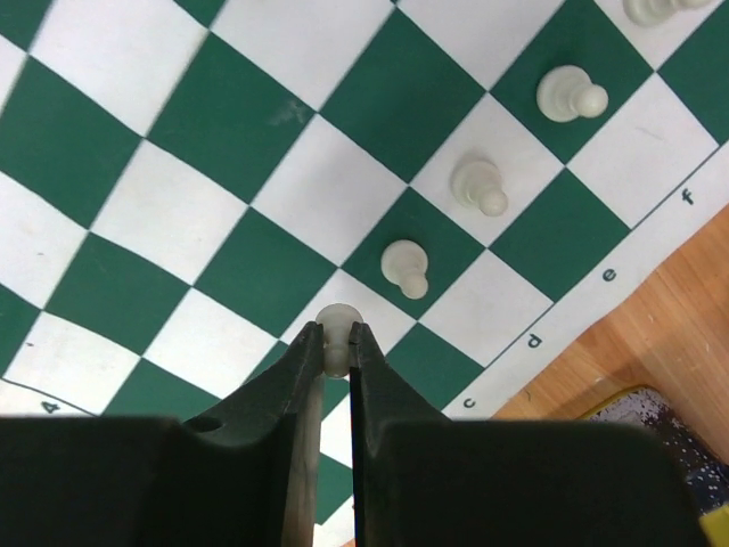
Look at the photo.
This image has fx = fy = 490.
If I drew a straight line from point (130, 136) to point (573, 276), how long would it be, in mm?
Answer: 157 mm
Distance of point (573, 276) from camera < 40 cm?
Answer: yep
